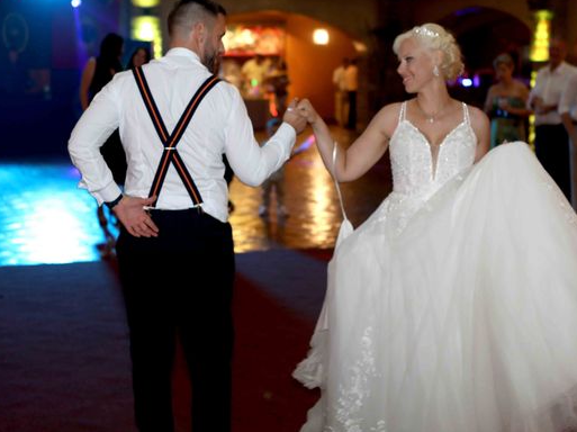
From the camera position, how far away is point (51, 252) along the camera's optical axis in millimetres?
7596

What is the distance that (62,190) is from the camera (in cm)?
1158

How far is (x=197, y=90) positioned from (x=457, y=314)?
3.87 feet

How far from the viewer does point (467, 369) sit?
10.7 ft

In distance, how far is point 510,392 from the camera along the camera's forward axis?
324 centimetres

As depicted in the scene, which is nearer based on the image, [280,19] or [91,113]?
[91,113]

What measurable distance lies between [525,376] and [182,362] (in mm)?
1982

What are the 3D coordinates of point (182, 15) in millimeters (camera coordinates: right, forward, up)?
(-329, 3014, 625)

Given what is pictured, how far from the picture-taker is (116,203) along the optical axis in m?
3.03

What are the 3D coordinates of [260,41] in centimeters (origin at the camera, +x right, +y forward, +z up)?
(-72, 2484, 449)

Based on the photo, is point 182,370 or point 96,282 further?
point 96,282

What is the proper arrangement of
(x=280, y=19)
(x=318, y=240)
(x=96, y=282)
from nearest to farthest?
(x=96, y=282) → (x=318, y=240) → (x=280, y=19)

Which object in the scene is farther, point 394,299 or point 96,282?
point 96,282

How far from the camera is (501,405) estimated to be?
3264mm

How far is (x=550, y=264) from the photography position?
3343 millimetres

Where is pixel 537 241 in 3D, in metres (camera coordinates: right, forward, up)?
(0.86, 3.35, -0.09)

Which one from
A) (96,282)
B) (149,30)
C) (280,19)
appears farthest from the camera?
(280,19)

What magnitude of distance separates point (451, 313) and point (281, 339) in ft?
6.43

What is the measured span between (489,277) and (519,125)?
5767 millimetres

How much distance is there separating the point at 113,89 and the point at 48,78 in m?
16.2

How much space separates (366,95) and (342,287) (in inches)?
673

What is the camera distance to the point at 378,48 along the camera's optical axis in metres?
19.7

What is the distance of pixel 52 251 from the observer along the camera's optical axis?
7639 millimetres
